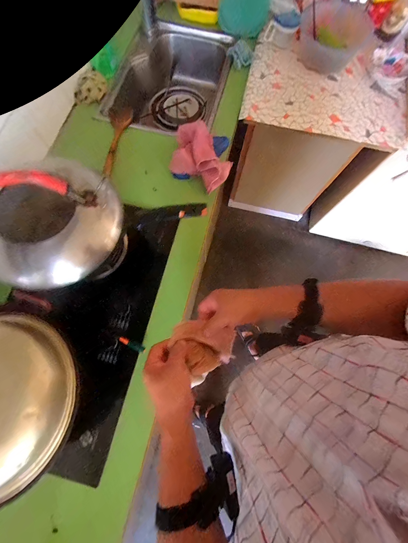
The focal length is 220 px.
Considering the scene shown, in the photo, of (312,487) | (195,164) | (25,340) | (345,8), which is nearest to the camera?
(312,487)

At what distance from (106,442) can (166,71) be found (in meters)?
1.406

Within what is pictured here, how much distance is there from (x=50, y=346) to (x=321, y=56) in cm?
127.6

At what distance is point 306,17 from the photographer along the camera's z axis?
2.628 ft

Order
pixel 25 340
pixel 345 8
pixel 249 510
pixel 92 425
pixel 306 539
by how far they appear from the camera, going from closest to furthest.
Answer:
pixel 306 539 < pixel 249 510 < pixel 25 340 < pixel 92 425 < pixel 345 8

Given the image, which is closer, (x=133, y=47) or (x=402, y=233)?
(x=133, y=47)

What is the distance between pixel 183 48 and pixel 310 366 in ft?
4.284

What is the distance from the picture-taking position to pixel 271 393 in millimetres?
303

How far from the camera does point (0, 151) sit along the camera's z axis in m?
0.650

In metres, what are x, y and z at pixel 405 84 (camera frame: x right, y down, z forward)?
(0.781, -0.725, 0.864)

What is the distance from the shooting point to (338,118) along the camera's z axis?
816 mm

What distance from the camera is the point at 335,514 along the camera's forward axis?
0.165m

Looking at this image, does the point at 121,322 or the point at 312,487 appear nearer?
the point at 312,487

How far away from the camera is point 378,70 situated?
877 mm

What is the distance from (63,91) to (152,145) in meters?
0.360

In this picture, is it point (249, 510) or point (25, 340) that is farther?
point (25, 340)

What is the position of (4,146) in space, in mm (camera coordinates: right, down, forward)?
(-590, -370, 659)

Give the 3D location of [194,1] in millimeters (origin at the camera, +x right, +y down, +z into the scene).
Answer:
(-41, -1145, 945)

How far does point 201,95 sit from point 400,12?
0.806 m

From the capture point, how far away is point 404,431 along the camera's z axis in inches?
6.56

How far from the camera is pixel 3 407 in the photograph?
0.397m

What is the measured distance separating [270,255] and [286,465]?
56.55 inches

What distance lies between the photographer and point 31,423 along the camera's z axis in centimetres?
40.0
